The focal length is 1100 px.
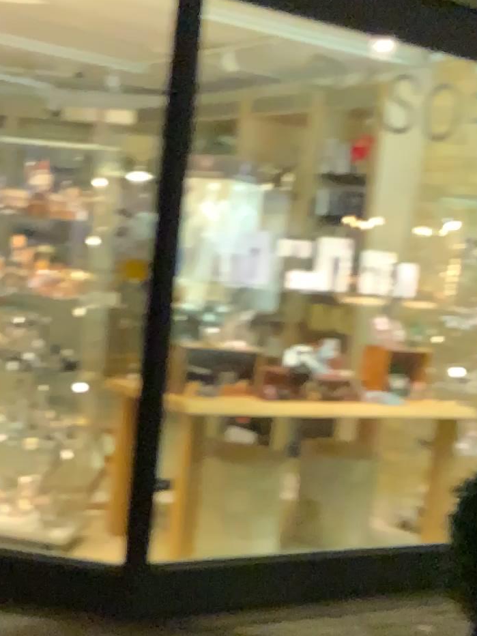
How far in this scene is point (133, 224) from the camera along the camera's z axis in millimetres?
4984

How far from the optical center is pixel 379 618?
4.17m

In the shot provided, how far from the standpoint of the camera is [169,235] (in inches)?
152

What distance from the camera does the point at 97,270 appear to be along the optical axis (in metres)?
4.91

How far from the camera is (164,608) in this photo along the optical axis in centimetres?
394

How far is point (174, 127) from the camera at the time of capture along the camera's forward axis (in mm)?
3771

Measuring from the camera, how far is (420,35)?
4.28m

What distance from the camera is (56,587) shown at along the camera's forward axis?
3.93 metres

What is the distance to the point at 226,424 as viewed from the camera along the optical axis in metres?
4.81
